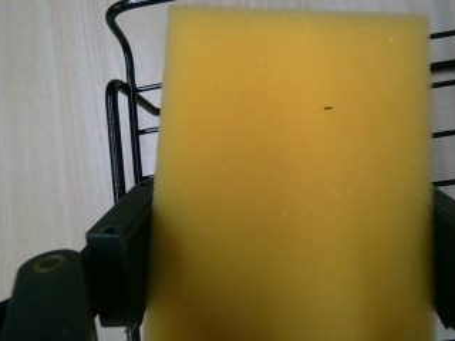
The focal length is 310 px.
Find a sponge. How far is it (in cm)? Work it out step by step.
Position in the image: (290, 176)
Opposite edges: (157, 173), (430, 173)
Size in pixels = 430 - 157 = 273 px
Physical size ~ 6.0 cm
Depth = focal length * physical size / size in pixels = 310 * 6.0 / 273 = 6.8 cm
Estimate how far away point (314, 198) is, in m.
0.065
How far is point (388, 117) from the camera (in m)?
0.067
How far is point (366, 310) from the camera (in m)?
0.064
